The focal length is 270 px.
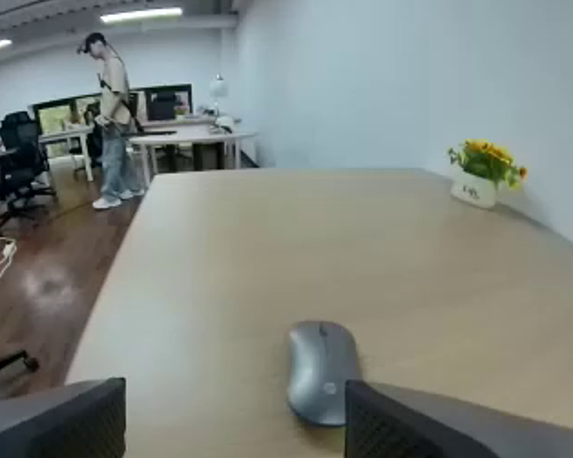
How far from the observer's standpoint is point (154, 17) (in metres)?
4.304

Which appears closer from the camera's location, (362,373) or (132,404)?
(132,404)

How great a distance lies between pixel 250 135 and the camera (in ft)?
6.273

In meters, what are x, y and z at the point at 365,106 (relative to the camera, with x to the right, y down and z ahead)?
(0.451, -0.678, 1.488)

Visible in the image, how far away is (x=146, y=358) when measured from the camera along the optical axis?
0.209m

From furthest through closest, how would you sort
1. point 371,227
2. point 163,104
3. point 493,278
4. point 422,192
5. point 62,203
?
point 163,104
point 62,203
point 422,192
point 371,227
point 493,278

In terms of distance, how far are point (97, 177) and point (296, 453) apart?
192.42 inches

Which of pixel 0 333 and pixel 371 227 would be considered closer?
pixel 371 227

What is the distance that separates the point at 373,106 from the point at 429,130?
0.440m

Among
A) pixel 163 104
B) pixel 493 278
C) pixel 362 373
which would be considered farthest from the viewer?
pixel 163 104

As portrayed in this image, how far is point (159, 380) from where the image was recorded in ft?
0.623

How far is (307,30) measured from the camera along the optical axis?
2.009m

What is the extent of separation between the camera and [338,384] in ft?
0.599

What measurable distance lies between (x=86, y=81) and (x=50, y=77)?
0.832 m

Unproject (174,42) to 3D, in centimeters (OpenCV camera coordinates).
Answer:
(-218.0, -394.0, 487.9)

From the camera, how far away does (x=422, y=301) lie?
324 mm

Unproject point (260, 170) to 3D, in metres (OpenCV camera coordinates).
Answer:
(-0.084, -0.192, 0.895)

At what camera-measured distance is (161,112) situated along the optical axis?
4399 millimetres

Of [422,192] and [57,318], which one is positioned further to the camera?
[57,318]

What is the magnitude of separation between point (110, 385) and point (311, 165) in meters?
2.293

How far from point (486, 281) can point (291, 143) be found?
2.483 m

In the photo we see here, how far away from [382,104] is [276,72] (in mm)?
1917

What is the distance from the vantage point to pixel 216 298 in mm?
300
